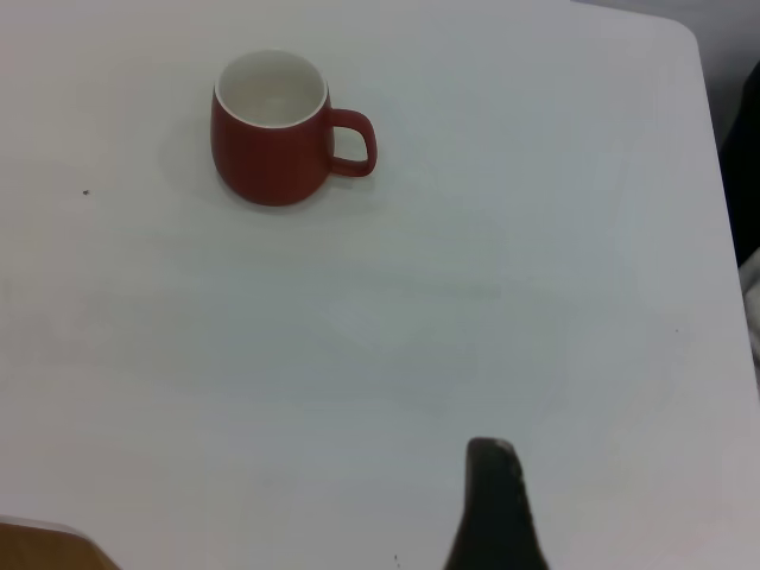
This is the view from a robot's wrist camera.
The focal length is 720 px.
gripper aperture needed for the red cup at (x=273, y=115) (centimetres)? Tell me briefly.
To grasp the red cup at (x=273, y=115), the gripper must open about 9.8 centimetres.
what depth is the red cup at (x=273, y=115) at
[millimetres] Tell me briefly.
The range from the camera to the red cup at (x=273, y=115) is 587 millimetres.
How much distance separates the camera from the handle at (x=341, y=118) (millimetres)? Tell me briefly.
The handle at (x=341, y=118) lies at roughly 547 millimetres from the camera.
